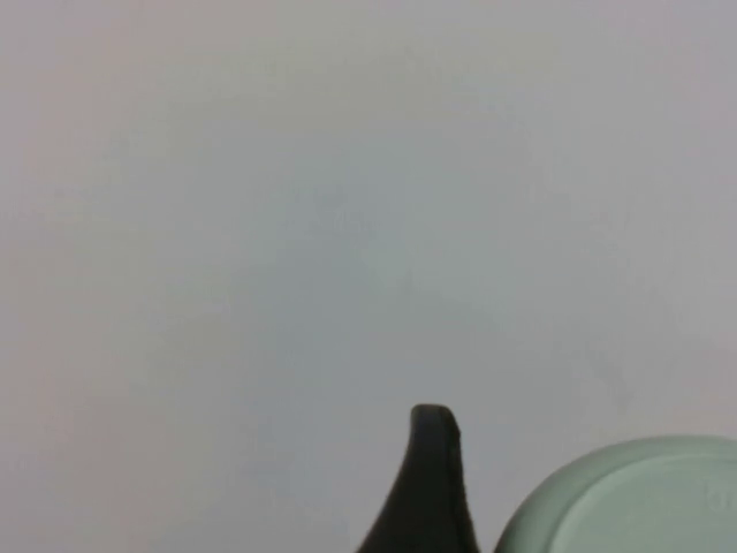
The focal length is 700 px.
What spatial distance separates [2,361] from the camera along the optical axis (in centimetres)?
40.2

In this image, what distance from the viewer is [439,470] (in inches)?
3.71

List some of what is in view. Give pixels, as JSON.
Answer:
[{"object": "pale mint-green cup", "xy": [633, 497]}]

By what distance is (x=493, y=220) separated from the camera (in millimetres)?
394

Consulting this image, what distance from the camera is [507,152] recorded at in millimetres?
395

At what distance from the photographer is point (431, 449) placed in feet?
0.326

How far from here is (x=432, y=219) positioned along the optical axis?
15.54 inches
